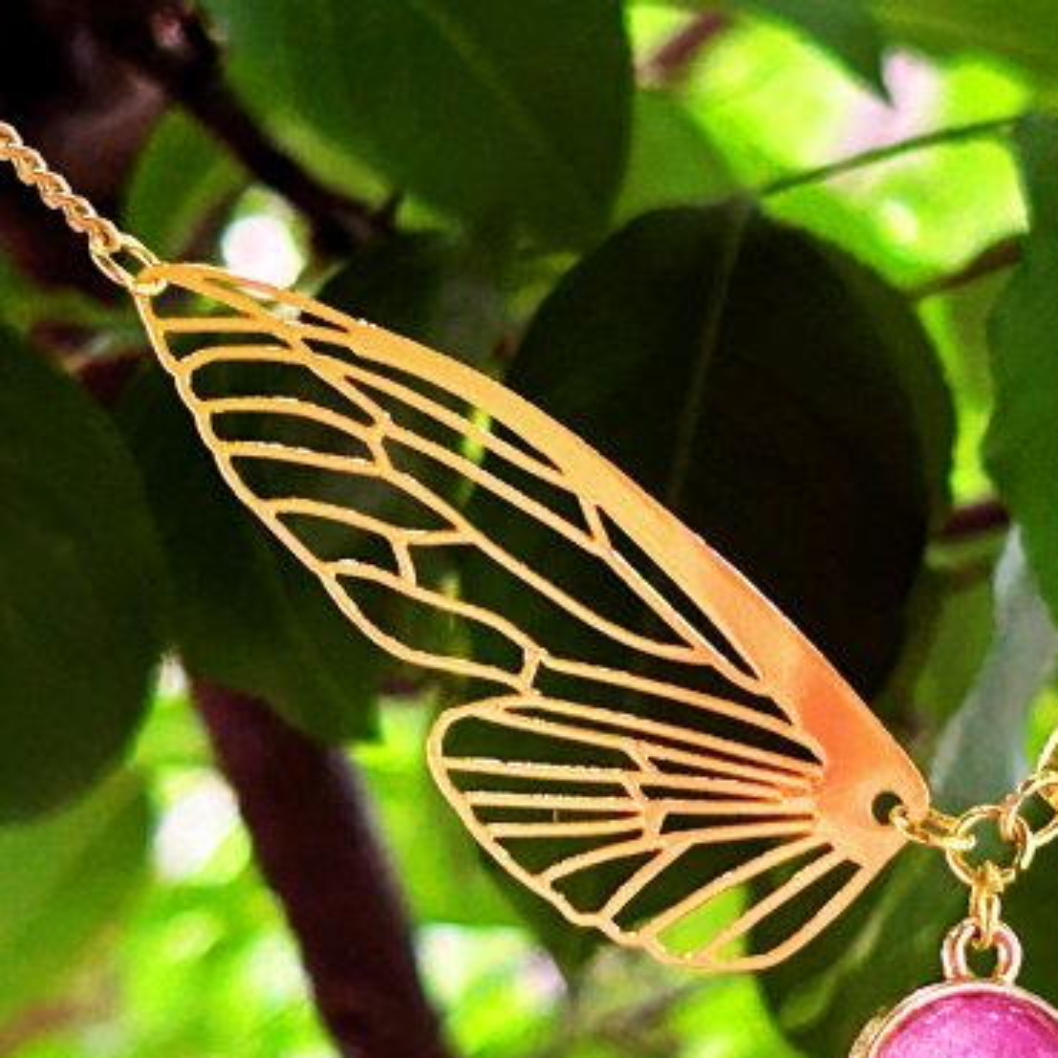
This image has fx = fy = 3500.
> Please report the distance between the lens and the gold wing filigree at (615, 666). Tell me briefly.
The distance from the camera to the gold wing filigree at (615, 666) is 0.191 m.
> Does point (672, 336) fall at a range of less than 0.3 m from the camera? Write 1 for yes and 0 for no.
1
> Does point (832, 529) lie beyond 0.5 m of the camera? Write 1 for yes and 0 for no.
0
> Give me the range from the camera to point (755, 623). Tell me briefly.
Point (755, 623) lies at roughly 0.174 m from the camera.
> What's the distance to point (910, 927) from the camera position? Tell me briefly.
Point (910, 927) lies at roughly 0.207 m from the camera.
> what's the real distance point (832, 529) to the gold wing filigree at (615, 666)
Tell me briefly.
The Euclidean distance from point (832, 529) to the gold wing filigree at (615, 666) measures 0.015 m.
